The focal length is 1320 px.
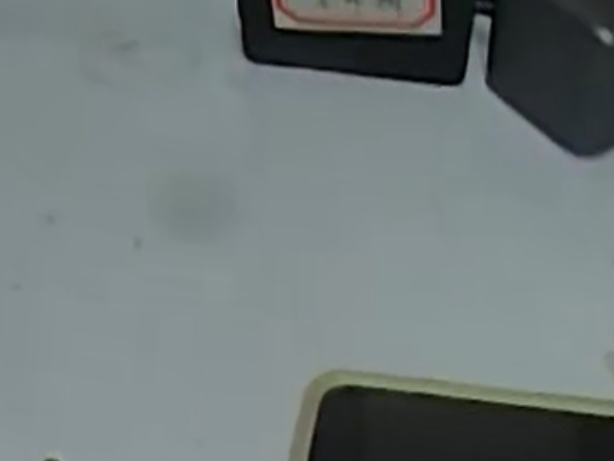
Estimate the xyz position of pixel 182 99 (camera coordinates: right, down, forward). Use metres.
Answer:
(-0.042, -0.045, 0.452)

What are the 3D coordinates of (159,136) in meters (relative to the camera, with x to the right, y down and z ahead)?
(-0.052, -0.033, 0.462)

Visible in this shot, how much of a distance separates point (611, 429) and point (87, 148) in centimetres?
22.3

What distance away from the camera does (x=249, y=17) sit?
43.8 centimetres

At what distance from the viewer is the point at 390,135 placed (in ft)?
1.456

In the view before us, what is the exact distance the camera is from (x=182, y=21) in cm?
45.1

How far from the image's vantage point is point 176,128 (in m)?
0.459

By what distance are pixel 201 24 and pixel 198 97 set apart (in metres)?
0.025

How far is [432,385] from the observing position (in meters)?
0.341

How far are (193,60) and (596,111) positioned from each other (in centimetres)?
13.8

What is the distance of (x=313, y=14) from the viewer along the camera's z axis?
432 mm

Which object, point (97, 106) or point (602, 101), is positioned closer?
point (602, 101)

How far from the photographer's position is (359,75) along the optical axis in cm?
44.4

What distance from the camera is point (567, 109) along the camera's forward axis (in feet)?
1.367

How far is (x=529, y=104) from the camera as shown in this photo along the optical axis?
0.427m

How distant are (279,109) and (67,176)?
0.279ft

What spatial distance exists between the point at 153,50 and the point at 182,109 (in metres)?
0.024

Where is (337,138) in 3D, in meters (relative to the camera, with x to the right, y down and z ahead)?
(0.010, -0.031, 0.445)

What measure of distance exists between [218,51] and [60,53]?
54 millimetres
